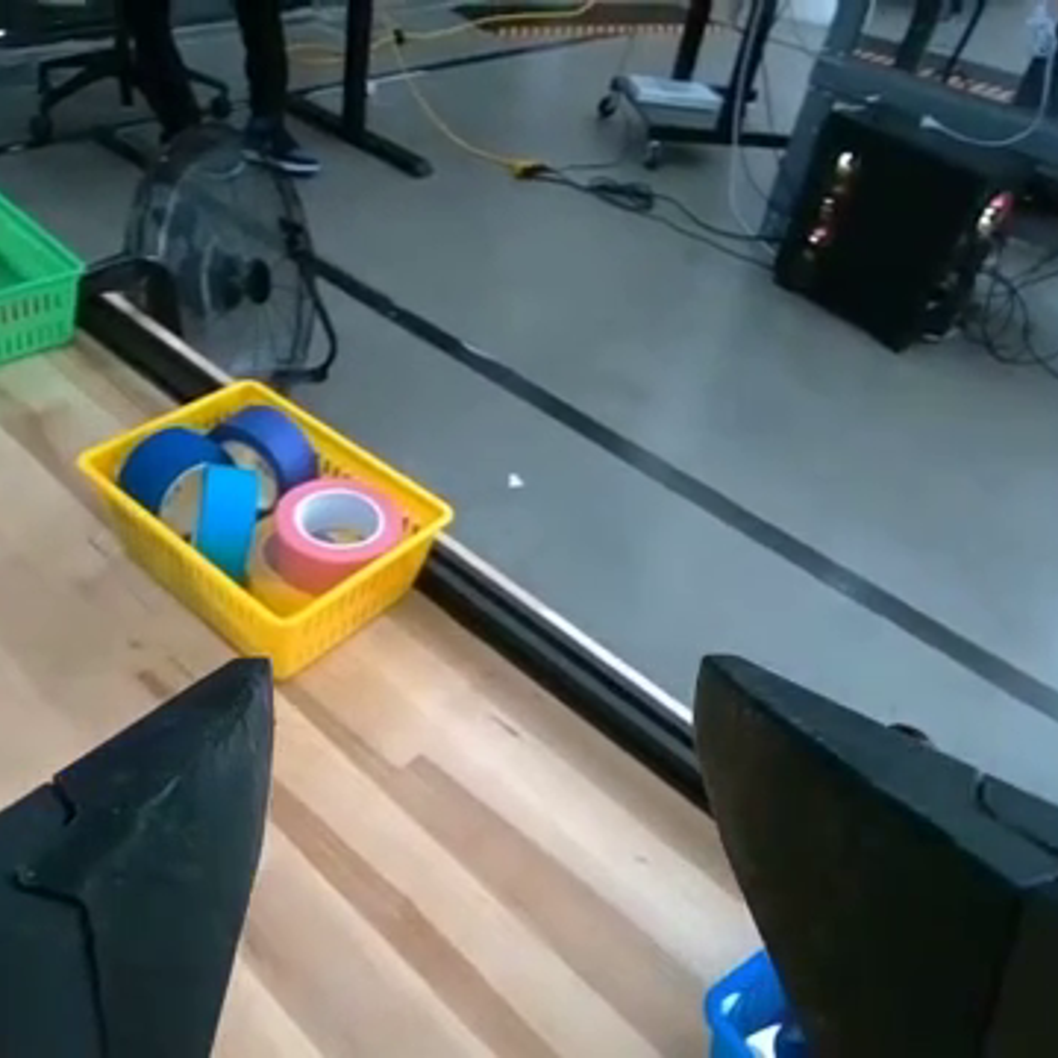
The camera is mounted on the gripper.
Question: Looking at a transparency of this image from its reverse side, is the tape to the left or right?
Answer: right

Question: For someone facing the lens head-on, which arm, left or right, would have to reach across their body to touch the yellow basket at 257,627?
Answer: left

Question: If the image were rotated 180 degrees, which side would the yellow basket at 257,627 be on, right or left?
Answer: right

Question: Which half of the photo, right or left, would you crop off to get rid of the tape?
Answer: left

